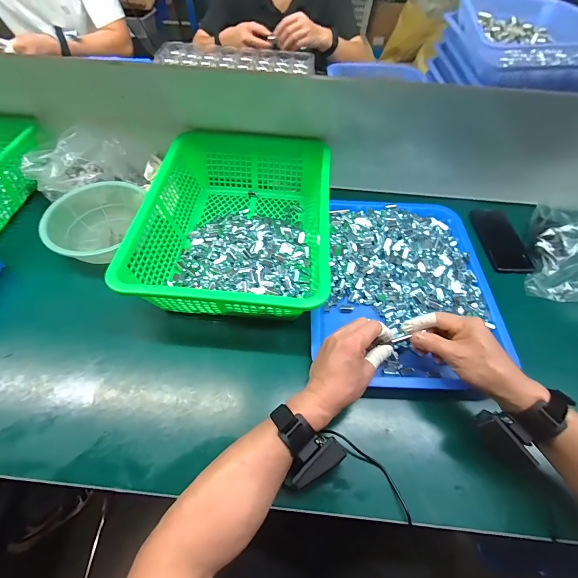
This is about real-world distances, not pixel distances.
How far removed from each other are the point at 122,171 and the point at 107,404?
47.9cm

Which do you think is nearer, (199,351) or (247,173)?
(199,351)

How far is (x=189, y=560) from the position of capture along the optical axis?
296 mm

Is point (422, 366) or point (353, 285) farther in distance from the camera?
point (353, 285)

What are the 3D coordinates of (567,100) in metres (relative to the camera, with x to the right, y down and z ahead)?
(0.495, -0.336, 0.569)

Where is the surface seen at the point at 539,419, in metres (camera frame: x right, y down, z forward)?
(0.278, 0.145, 0.354)

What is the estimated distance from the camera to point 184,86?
600 mm

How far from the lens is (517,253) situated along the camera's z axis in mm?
638

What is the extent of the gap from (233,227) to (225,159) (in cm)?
16.0

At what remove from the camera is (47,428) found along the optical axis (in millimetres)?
430

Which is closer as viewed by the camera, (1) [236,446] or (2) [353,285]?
(1) [236,446]

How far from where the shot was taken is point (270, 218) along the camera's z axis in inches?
25.74

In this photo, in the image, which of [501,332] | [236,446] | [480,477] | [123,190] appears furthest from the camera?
[123,190]

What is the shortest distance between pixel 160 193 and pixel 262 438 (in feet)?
1.398

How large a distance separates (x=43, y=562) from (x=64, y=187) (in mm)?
957

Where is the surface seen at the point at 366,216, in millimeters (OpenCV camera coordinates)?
(154, -144, 632)

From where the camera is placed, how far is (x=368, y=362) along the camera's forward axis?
41.7 cm

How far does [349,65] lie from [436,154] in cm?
43.5

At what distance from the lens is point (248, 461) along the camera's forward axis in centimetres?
35.0

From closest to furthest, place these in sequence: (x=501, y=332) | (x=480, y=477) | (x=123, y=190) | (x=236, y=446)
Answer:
(x=236, y=446) < (x=480, y=477) < (x=501, y=332) < (x=123, y=190)

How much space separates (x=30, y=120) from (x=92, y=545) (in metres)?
1.100

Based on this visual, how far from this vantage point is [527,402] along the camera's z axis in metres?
0.357

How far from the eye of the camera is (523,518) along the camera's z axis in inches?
15.14
